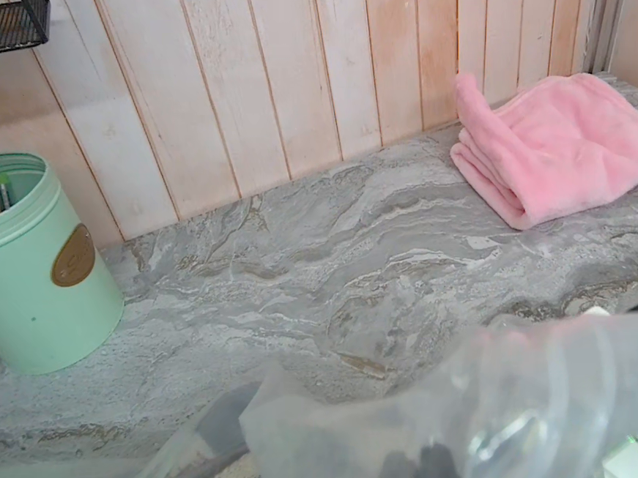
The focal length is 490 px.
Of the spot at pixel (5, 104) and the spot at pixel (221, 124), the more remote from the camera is the spot at pixel (221, 124).
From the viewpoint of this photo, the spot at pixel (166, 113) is 569 mm away.
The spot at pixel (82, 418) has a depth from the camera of 460 mm.
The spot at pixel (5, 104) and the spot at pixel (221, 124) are 192 mm apart.
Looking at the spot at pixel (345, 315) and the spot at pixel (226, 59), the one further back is the spot at pixel (226, 59).
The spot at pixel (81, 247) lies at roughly 471 mm from the camera.
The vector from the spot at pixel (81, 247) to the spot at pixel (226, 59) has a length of 230 mm.
